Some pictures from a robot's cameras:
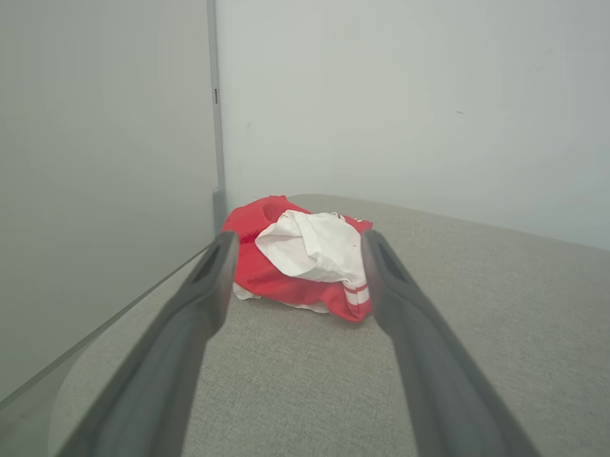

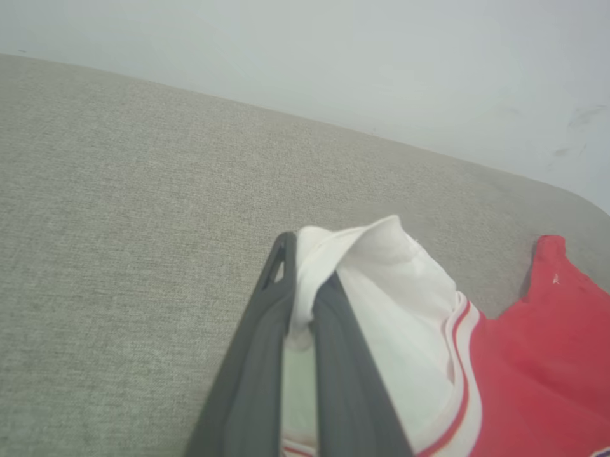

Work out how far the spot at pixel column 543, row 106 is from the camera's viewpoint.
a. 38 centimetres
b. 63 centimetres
b
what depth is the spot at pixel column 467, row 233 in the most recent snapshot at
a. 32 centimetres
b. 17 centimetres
a
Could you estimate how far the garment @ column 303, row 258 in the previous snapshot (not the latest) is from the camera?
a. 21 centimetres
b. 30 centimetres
b
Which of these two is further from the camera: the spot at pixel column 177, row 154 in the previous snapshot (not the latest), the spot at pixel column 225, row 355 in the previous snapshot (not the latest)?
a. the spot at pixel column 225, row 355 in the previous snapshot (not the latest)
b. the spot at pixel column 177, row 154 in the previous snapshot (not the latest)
b
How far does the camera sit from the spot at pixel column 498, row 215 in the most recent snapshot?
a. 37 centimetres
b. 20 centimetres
a
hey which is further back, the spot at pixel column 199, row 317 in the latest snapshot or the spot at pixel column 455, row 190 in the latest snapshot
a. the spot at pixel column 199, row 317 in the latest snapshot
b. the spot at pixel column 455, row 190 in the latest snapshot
b
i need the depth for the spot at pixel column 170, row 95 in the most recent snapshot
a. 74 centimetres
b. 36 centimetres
b
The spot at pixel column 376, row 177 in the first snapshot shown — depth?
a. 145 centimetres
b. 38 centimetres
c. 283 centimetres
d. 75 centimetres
d
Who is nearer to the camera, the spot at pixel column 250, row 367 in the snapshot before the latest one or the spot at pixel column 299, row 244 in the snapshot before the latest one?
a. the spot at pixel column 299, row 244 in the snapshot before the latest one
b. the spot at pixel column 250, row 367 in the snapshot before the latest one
b
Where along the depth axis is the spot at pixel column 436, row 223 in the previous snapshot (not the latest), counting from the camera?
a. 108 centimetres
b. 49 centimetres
b
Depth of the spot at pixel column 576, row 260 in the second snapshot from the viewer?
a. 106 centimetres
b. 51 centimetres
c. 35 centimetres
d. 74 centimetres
c
